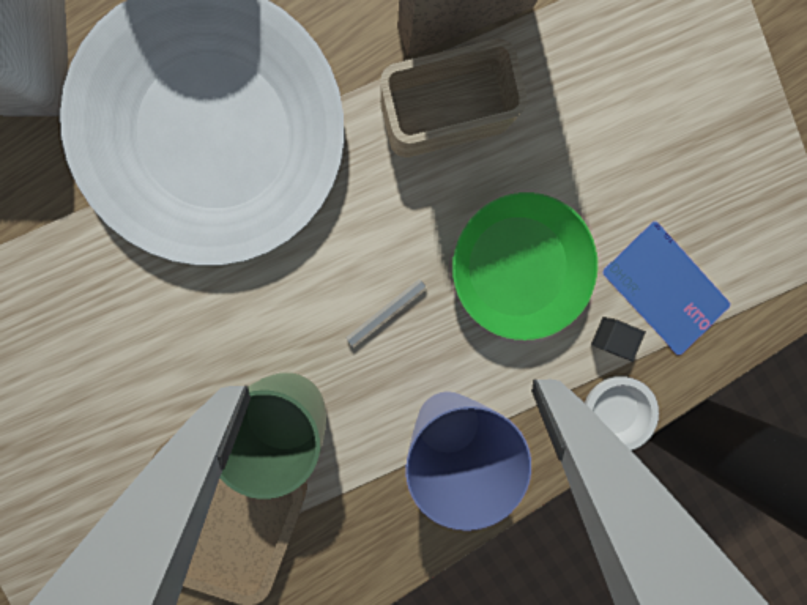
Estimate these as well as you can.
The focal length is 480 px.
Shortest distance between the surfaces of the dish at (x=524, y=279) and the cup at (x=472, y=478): 4.6 cm
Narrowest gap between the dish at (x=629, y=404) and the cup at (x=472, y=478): 7.1 cm
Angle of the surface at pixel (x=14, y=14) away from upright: 0 deg
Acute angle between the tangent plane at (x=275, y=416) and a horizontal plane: 0 deg
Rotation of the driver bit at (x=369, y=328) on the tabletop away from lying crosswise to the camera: 39 deg
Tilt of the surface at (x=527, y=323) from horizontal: 51 deg
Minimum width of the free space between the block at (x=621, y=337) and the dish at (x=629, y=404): 1.3 cm
